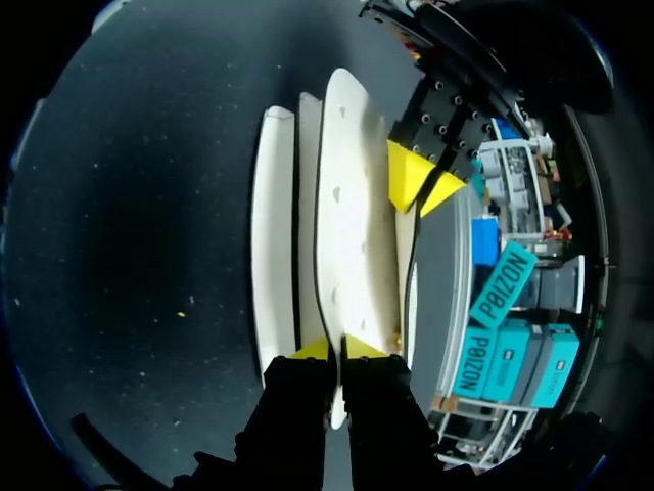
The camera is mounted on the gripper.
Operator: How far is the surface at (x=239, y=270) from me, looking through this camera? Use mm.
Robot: Roughly 118 millimeters
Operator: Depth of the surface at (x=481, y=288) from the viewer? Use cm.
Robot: Roughly 74.9 centimeters
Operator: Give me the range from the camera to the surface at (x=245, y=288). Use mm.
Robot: Roughly 121 millimeters
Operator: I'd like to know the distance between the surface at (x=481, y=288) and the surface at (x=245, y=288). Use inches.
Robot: Roughly 35.9 inches
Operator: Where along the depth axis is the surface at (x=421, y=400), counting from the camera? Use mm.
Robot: Roughly 383 millimeters
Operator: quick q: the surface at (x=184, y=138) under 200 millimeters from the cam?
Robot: Yes
